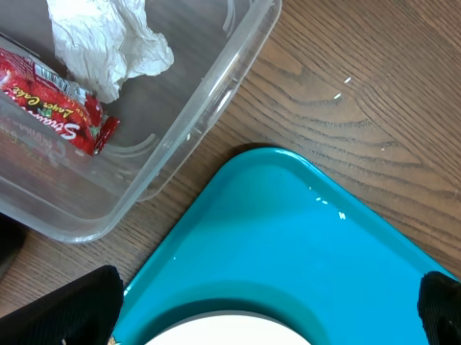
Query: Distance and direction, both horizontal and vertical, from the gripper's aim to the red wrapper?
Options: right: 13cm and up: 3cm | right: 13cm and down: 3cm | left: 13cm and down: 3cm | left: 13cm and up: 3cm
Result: left: 13cm and up: 3cm
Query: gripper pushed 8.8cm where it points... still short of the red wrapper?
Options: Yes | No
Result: Yes
